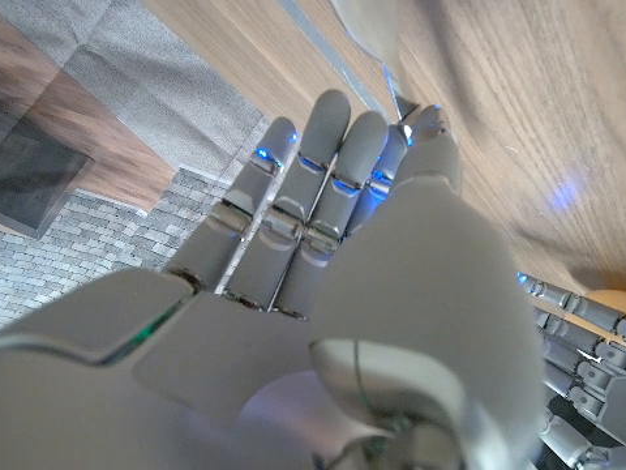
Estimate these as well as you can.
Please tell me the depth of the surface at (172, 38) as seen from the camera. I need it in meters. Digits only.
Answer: 0.44
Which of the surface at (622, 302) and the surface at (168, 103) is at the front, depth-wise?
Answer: surface at (622, 302)
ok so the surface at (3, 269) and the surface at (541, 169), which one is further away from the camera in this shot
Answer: surface at (3, 269)
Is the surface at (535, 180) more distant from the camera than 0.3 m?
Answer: No.
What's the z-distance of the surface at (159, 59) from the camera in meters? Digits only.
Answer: 0.44
